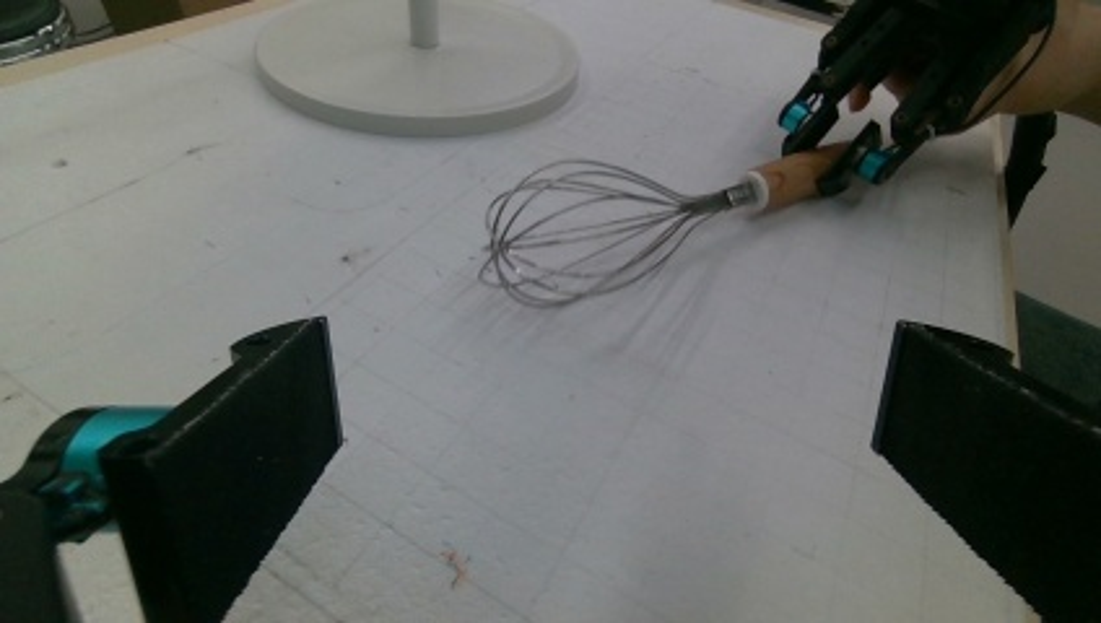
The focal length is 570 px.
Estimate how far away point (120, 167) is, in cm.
26.5
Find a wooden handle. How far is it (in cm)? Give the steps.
Position in the image: (790, 175)
Endpoints: (800, 154), (814, 196)
Size in pixels = √((814 - 800)² + (196 - 154)²) = 44 px
Physical size ≈ 2.3 cm
Distance from the camera = focal length · physical size / size in pixels = 570 · 2.3 / 44 = 29.8 cm
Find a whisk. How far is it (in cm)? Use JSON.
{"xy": [590, 227], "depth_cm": 27.0}
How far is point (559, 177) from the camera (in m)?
0.298
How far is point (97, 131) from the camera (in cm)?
28.5
